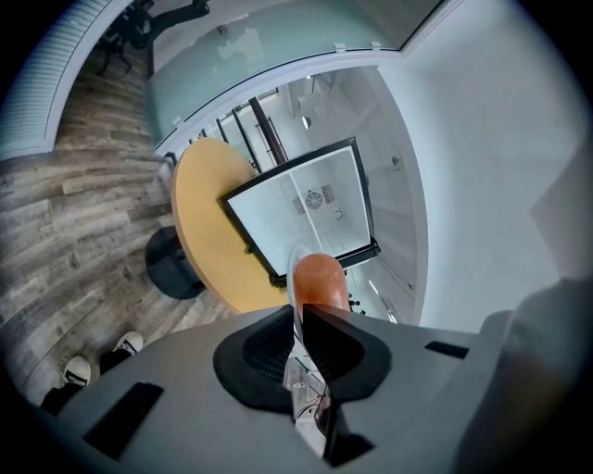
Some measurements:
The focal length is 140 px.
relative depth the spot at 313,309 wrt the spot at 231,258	-31.7 centimetres
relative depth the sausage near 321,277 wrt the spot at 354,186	-34.7 centimetres
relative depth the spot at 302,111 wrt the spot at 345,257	290.5 centimetres
